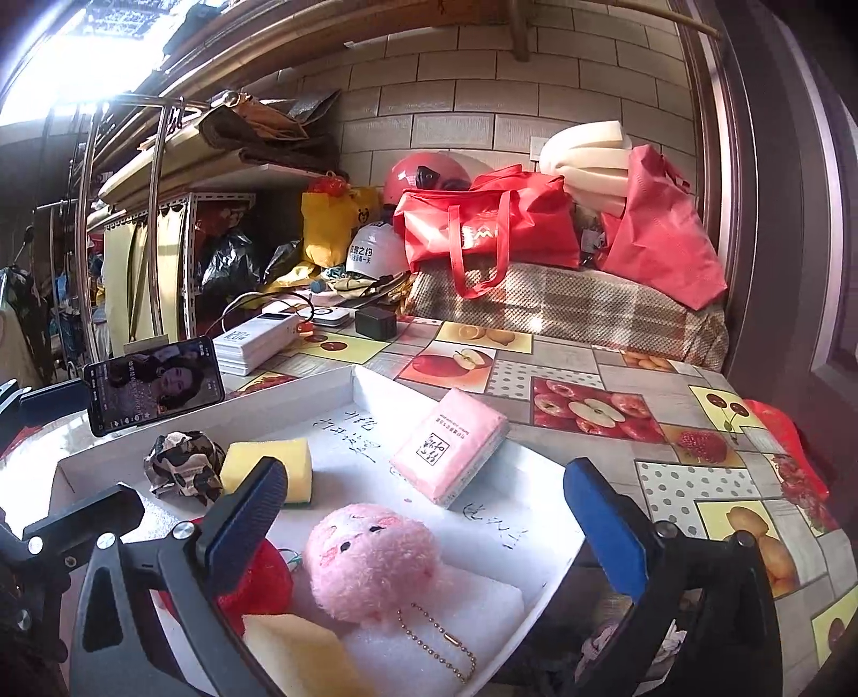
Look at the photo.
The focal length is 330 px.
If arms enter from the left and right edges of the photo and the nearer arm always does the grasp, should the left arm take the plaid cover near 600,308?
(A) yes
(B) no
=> (B) no
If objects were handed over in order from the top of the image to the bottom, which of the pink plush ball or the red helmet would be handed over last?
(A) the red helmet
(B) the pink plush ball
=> (B) the pink plush ball
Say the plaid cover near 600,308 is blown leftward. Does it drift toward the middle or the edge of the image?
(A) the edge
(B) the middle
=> (B) the middle
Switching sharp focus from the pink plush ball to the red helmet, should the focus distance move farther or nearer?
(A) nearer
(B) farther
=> (B) farther
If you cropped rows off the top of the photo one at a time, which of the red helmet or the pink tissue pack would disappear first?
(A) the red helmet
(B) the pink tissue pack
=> (A) the red helmet
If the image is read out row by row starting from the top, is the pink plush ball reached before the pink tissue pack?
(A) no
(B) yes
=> (A) no
